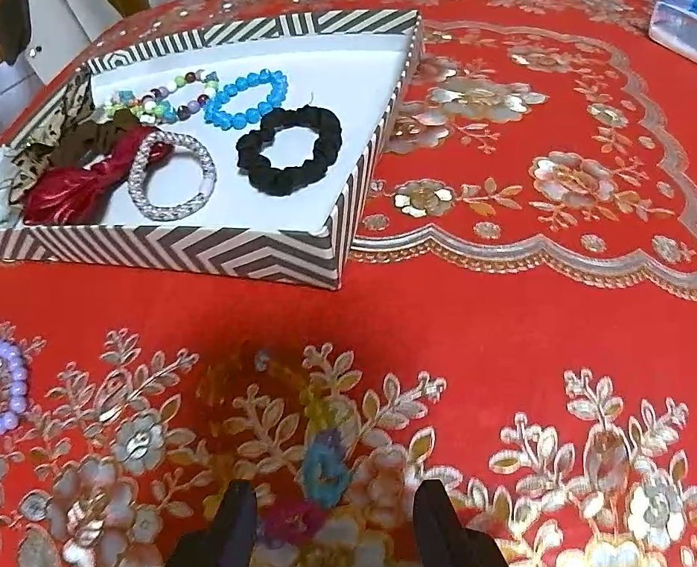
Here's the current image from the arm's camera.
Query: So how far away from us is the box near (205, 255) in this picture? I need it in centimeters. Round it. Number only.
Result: 19
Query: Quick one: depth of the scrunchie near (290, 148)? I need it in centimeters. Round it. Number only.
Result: 26
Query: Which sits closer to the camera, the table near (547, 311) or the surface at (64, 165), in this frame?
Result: table near (547, 311)
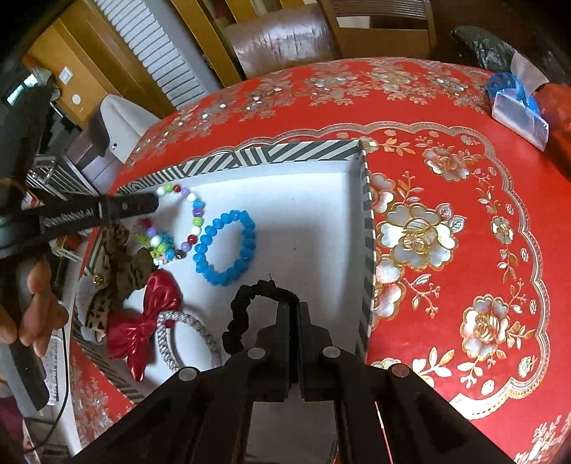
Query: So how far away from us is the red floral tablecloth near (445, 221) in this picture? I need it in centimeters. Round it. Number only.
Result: 14
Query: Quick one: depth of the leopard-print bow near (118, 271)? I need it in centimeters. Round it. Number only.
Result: 19
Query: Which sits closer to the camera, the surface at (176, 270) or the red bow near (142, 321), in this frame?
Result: red bow near (142, 321)
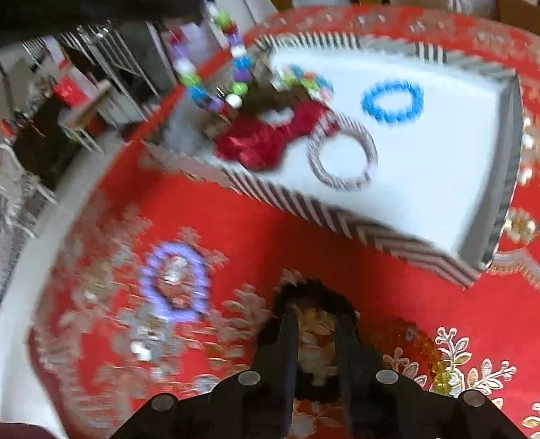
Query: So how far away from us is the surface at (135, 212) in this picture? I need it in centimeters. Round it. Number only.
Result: 28
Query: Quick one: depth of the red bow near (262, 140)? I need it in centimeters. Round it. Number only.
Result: 23
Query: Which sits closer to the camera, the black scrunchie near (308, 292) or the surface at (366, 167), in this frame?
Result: black scrunchie near (308, 292)
